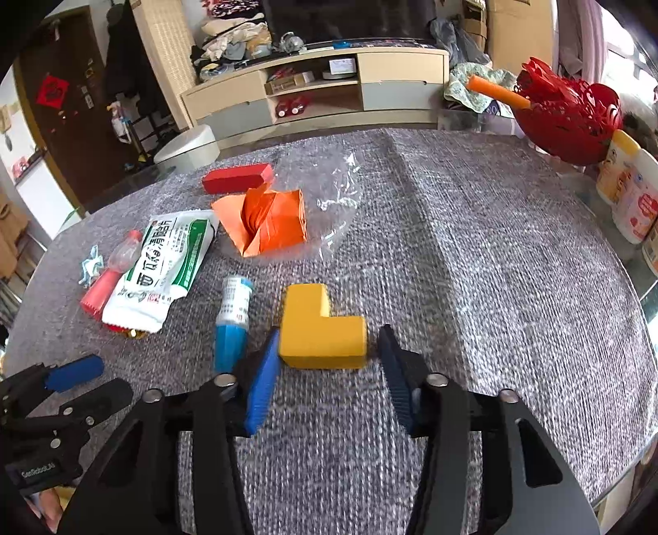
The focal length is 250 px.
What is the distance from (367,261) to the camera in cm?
15.8

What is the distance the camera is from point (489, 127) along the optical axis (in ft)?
0.90

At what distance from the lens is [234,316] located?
12.8 centimetres

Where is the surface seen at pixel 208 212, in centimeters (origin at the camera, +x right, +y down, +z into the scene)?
(-10.8, -5.3, 20.7)

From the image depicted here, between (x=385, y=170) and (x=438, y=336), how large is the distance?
0.531 ft

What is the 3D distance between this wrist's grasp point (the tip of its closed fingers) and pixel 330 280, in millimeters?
39

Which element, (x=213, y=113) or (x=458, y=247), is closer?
(x=458, y=247)

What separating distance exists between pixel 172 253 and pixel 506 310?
8.72 inches

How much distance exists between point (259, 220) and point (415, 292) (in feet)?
0.32

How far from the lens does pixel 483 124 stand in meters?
0.28

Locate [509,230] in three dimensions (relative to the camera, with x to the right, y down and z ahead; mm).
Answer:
(137, -31, 154)

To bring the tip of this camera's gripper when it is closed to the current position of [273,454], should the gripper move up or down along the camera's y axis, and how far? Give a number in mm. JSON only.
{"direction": "down", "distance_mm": 51}

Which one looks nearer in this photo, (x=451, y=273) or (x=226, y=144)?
(x=451, y=273)

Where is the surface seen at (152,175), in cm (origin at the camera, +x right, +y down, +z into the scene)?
(-31.5, -17.0, 35.0)

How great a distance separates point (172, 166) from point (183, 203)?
176mm

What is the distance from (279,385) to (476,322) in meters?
0.11

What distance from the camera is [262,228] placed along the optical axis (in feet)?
0.45

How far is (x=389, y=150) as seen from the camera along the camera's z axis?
23.9cm

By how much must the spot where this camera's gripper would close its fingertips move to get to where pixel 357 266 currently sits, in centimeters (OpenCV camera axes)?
(1.7, -3.9, 2.7)

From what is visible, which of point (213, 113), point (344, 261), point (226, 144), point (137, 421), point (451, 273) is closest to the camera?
point (137, 421)

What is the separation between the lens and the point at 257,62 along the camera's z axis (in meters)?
1.08

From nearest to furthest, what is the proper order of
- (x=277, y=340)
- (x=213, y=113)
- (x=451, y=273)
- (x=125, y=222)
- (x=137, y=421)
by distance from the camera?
(x=137, y=421) < (x=277, y=340) < (x=451, y=273) < (x=125, y=222) < (x=213, y=113)

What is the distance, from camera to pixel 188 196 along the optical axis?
10.08 inches

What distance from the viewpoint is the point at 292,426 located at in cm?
10.4

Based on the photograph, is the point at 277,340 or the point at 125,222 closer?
the point at 277,340

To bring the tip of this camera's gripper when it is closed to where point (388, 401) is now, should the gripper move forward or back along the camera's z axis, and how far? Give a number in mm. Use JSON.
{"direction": "back", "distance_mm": 24}

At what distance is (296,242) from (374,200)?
0.264 feet
